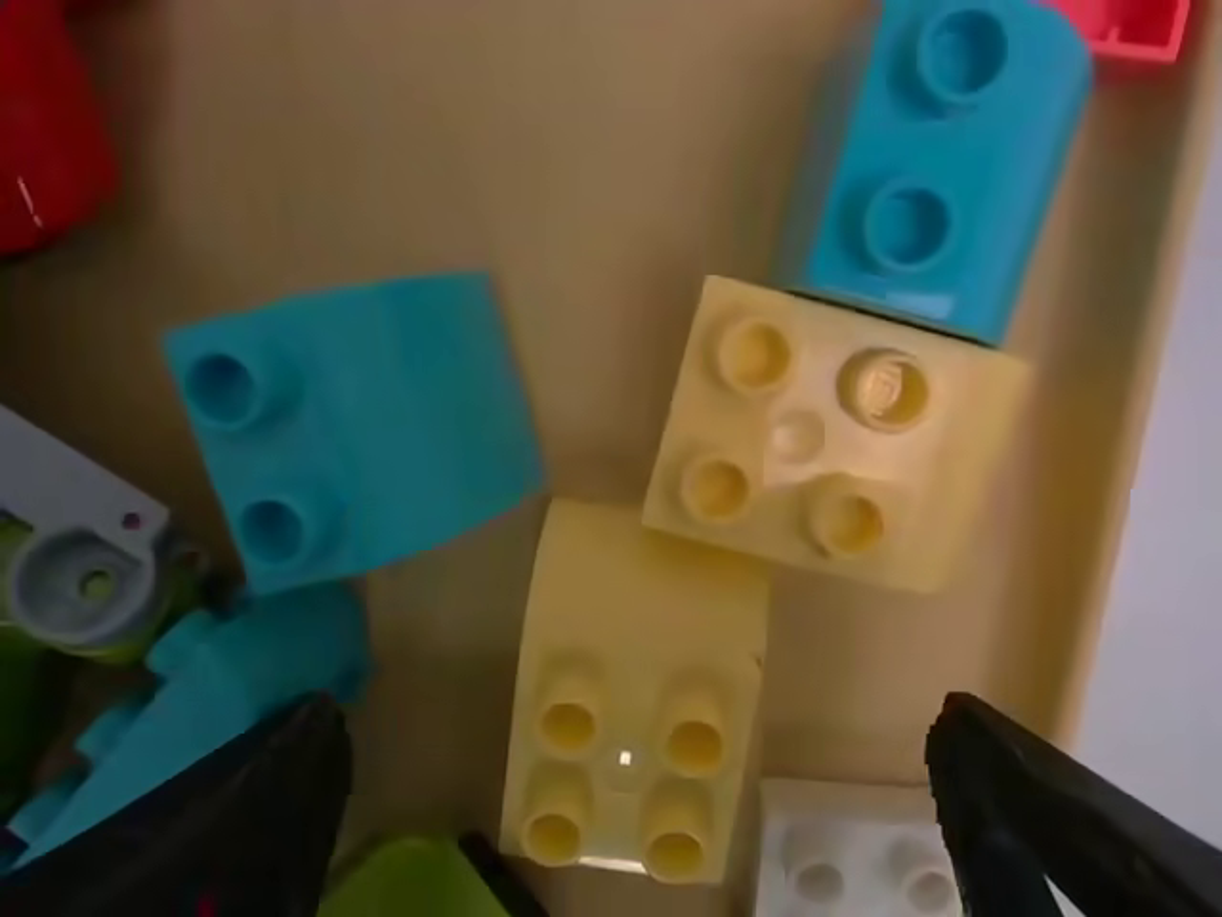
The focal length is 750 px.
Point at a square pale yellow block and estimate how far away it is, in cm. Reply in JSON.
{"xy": [812, 430], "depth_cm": 9.1}
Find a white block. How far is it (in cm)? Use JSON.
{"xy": [850, 849], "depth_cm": 11.1}
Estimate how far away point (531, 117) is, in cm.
10.3
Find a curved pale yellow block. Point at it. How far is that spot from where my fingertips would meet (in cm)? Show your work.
Where the fingertips would meet: pixel (631, 736), depth ≈ 9.5 cm
Curved pale yellow block: pixel (640, 690), depth ≈ 10.0 cm
Forward = object depth − fingertip depth = 10.0 − 9.5 = 0.5 cm
Right of the fingertips ≈ 0.1 cm
Down from the fingertips ≈ -0.4 cm
Distance = √(forward² + right² + down²) = √(0.5² + 0.1² + (-0.4)²) = 0.6 cm
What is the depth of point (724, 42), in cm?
10.0
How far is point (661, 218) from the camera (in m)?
0.105
